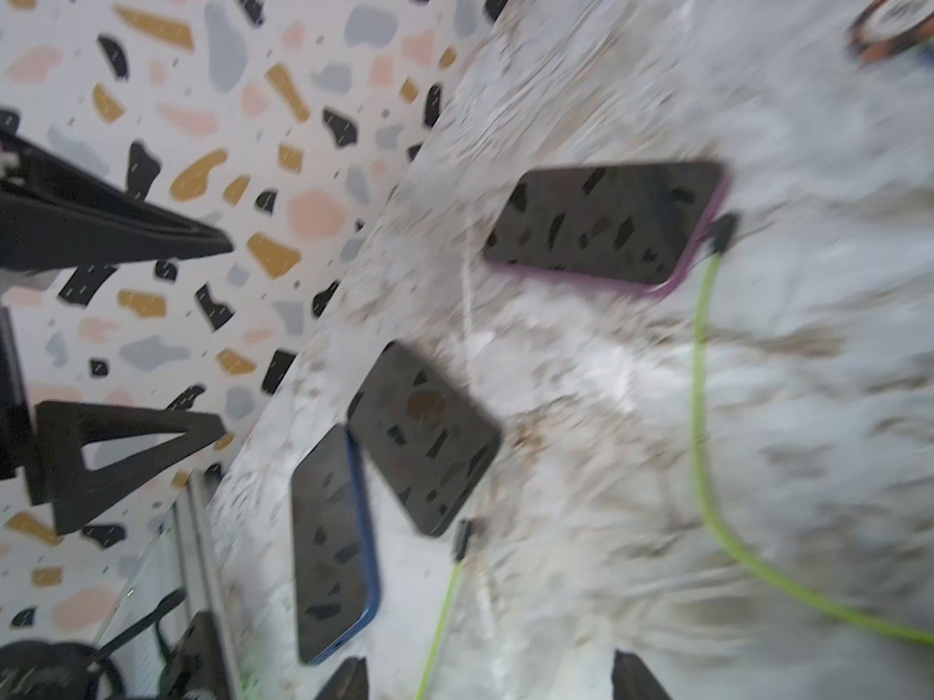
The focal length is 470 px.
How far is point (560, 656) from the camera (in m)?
0.19
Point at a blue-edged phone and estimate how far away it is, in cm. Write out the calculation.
Location: (330, 511)
Opposite edges: (329, 430), (340, 646)
Size in the image = sqrt((340 - 329)**2 + (646 - 430)**2) = 216 px
Actual size ~ 14.7 cm
Distance from the camera = focal length * actual size / size in the image = 470 * 14.7 / 216 = 32.0 cm
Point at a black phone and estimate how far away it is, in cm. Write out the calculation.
Location: (428, 436)
Opposite edges: (382, 473), (458, 391)
Size in the image = sqrt((458 - 382)**2 + (473 - 391)**2) = 112 px
Actual size ~ 7.1 cm
Distance from the camera = focal length * actual size / size in the image = 470 * 7.1 / 112 = 29.8 cm
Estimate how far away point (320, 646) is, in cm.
27.7
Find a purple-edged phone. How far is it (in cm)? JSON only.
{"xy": [599, 224], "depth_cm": 25.8}
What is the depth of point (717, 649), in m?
0.16
